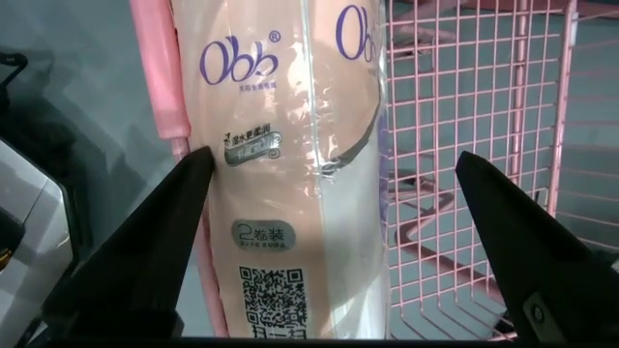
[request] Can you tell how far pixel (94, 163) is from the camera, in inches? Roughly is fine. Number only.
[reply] 29
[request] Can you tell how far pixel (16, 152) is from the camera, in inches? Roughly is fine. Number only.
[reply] 20
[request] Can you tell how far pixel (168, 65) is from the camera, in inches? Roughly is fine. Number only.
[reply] 5
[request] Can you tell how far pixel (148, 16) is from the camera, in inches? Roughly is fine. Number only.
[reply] 5
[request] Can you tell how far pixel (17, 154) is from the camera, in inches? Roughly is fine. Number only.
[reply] 20
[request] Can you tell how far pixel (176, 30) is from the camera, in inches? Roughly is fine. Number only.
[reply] 5
